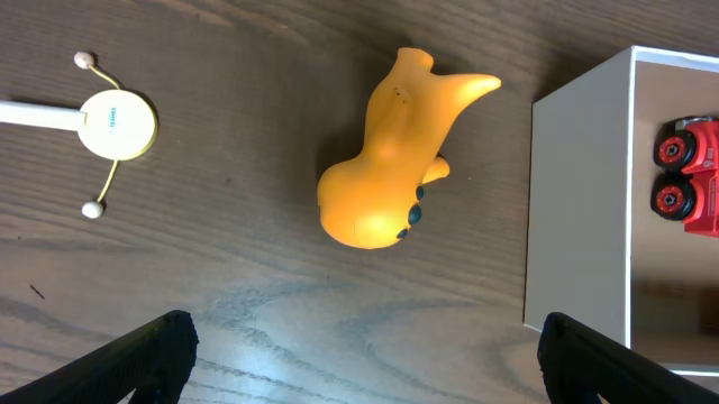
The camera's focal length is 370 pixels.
Of the orange toy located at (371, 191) and the red-and-blue toy vehicle, which is nearer to your fingertips? The orange toy is closer.
